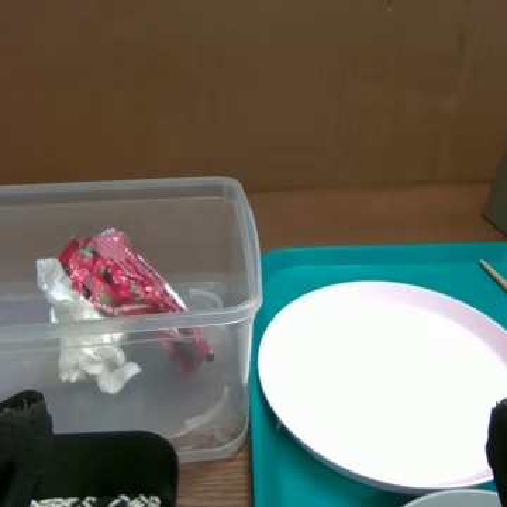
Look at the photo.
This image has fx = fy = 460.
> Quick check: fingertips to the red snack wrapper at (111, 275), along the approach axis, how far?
approximately 202mm
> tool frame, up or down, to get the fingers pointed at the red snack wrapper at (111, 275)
down
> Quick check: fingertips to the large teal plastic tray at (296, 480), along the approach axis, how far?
approximately 103mm
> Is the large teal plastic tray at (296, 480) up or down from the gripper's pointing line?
down
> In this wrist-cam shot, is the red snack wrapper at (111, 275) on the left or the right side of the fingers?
left
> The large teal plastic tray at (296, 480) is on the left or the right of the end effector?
right
